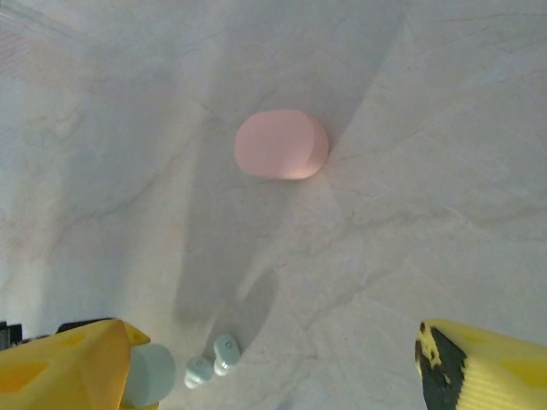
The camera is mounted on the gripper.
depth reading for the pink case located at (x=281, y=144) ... 21.5cm
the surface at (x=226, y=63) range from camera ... 28.1cm
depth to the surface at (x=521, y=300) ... 16.4cm
